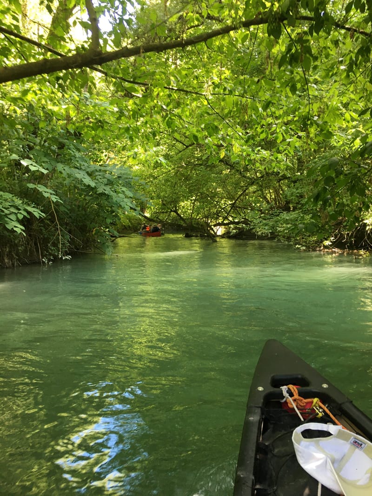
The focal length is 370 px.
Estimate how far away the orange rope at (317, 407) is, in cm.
232.4
